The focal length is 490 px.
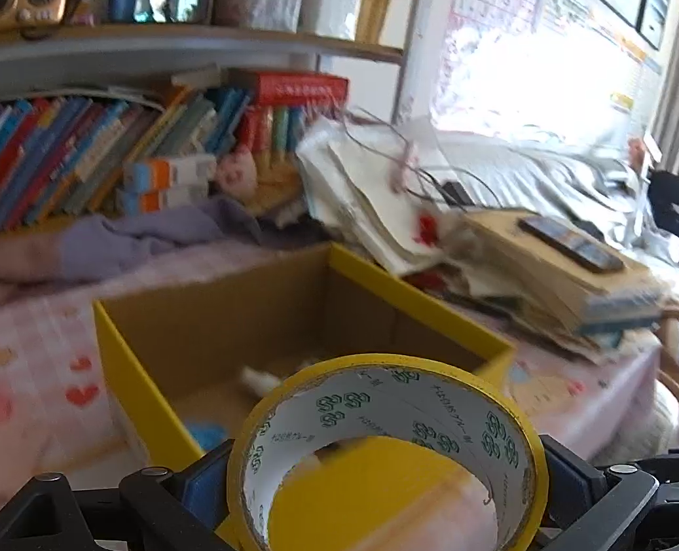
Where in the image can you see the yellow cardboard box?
(140, 358)

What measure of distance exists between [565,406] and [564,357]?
4.12 inches

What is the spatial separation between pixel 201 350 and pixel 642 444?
0.771 meters

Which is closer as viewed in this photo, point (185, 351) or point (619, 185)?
point (185, 351)

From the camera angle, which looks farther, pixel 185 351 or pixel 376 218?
pixel 376 218

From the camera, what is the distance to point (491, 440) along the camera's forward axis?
12.5 cm

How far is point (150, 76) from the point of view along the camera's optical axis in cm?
78.1

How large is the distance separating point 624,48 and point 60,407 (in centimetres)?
283.6

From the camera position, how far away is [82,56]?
0.689m

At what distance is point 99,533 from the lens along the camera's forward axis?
0.262 ft

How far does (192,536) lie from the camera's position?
69 mm

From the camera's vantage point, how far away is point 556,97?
1848 millimetres

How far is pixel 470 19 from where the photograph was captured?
1.347 m

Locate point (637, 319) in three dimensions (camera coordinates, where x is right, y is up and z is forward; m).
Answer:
(0.401, -0.053, 0.573)

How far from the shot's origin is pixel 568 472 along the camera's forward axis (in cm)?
9.8

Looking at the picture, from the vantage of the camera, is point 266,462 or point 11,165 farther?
point 11,165

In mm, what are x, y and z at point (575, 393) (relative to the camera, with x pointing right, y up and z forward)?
(263, -129, 489)

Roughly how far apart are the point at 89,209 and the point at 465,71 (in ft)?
3.955
